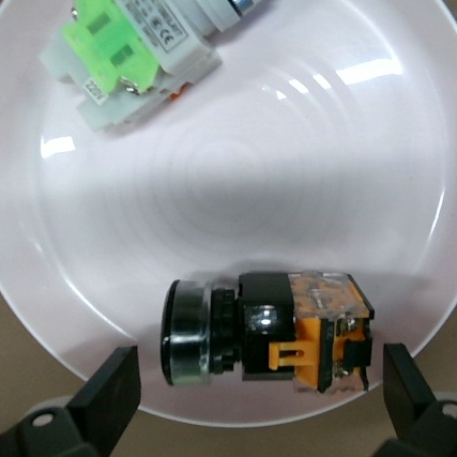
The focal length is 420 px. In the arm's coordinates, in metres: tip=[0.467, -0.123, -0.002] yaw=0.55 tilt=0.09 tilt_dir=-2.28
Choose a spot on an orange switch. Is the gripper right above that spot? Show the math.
Orange switch: at (264, 331)
Going straight down, the gripper lands at: (260, 352)
Offset right in the picture ≈ 0.006 m
Offset up in the picture ≈ 0.022 m
Picture right, in the arm's axes = (cos(yaw), sin(yaw)) = (cos(0.55), sin(0.55)) = (0.853, 0.523)
Picture up, in the arm's axes = (-sin(yaw), cos(yaw)) = (-0.523, 0.853)
Move = offset right * picture right + offset up * picture up = 0.006 * (0.853, 0.523) + 0.022 * (-0.523, 0.853) = (-0.006, 0.022) m
Target = tip + move = (0.467, -0.123) + (-0.006, 0.022) = (0.461, -0.101) m
Length of the move = sqrt((-0.006)^2 + 0.022^2) = 0.023 m
Lined up (within 0.02 m)? 0.023 >= 0.02, so no
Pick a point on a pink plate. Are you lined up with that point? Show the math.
Pink plate: at (264, 168)
Going straight down, the gripper lands at: (260, 352)
Offset right in the picture ≈ 0.002 m
Offset up in the picture ≈ 0.073 m
Picture right, in the arm's axes = (cos(yaw), sin(yaw)) = (cos(0.55), sin(0.55)) = (0.853, 0.523)
Picture up, in the arm's axes = (-sin(yaw), cos(yaw)) = (-0.523, 0.853)
Move = offset right * picture right + offset up * picture up = 0.002 * (0.853, 0.523) + 0.073 * (-0.523, 0.853) = (-0.036, 0.063) m
Target = tip + move = (0.467, -0.123) + (-0.036, 0.063) = (0.431, -0.060) m
Length of the move = sqrt((-0.036)^2 + 0.063^2) = 0.073 m
Lined up (within 0.02 m)? 0.073 >= 0.02, so no
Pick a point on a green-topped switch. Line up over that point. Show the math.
Green-topped switch: at (157, 23)
Going straight down, the gripper lands at: (260, 352)
Offset right in the picture ≈ -0.025 m
Offset up in the picture ≈ 0.118 m
Picture right, in the arm's axes = (cos(yaw), sin(yaw)) = (cos(0.55), sin(0.55)) = (0.853, 0.523)
Picture up, in the arm's axes = (-sin(yaw), cos(yaw)) = (-0.523, 0.853)
Move = offset right * picture right + offset up * picture up = -0.025 * (0.853, 0.523) + 0.118 * (-0.523, 0.853) = (-0.083, 0.088) m
Target = tip + move = (0.467, -0.123) + (-0.083, 0.088) = (0.384, -0.035) m
Length of the move = sqrt((-0.083)^2 + 0.088^2) = 0.121 m
Lined up before the move (within 0.02 m)? 0.121 >= 0.02, so no
